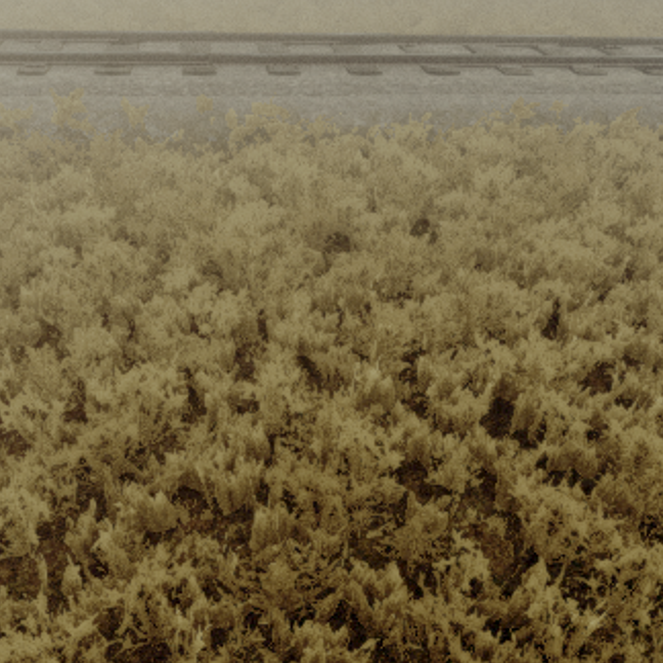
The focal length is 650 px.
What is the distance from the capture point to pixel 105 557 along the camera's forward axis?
3732mm

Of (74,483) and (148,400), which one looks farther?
(148,400)

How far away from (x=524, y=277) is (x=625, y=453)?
2816 mm

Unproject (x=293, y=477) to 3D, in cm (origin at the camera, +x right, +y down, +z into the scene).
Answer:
(-24, 89, 402)

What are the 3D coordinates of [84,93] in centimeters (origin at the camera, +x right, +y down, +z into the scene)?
(-380, -368, 993)

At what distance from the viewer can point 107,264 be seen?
6.15 m

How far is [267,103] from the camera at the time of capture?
397 inches

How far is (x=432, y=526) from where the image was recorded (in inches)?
176

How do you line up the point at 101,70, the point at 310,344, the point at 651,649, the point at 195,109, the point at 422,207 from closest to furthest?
the point at 651,649, the point at 310,344, the point at 422,207, the point at 195,109, the point at 101,70

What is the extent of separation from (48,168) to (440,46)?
8209mm

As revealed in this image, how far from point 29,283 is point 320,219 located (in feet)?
9.91

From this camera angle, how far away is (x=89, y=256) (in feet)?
19.5

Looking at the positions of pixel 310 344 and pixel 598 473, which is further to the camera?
pixel 310 344

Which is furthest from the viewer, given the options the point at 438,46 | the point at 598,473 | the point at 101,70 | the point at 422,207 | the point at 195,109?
the point at 438,46

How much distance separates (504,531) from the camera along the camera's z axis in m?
4.52

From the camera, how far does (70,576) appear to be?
3790 millimetres

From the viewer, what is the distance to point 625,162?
9.18m

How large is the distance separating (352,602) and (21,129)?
8123 millimetres

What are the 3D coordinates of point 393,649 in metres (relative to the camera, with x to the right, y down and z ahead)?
(0.36, 1.84, 3.83)

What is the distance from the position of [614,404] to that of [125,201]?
217 inches

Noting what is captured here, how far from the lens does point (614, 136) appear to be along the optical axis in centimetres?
982

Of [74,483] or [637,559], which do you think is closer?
[637,559]

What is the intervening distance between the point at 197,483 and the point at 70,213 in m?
3.66
